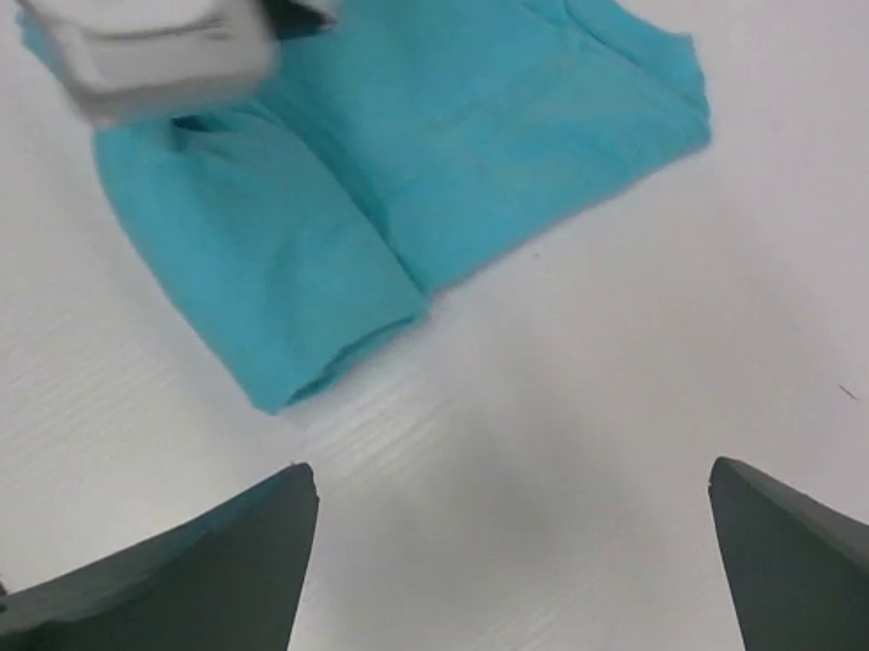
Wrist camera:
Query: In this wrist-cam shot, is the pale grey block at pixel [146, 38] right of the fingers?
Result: no
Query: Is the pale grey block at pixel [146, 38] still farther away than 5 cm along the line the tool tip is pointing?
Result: yes
